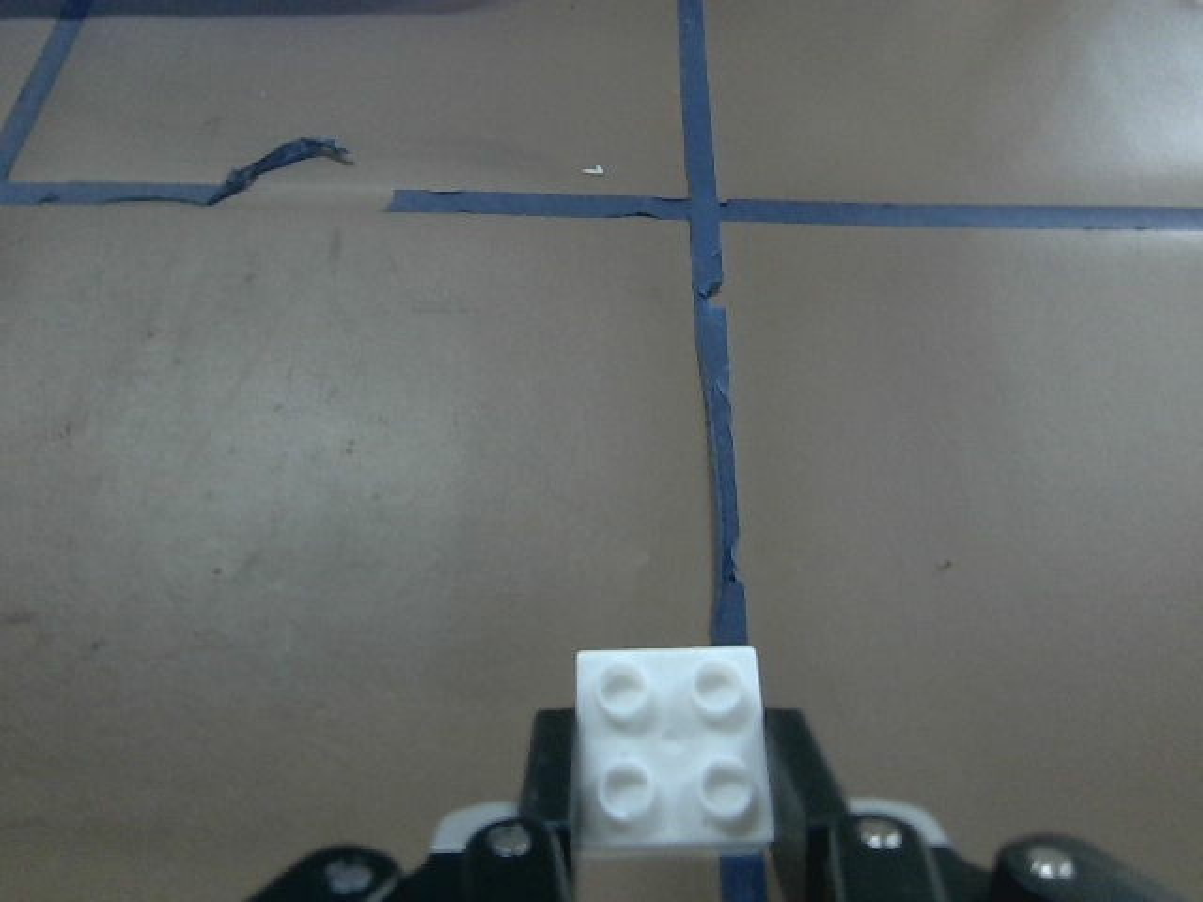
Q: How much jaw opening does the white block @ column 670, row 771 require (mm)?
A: 31
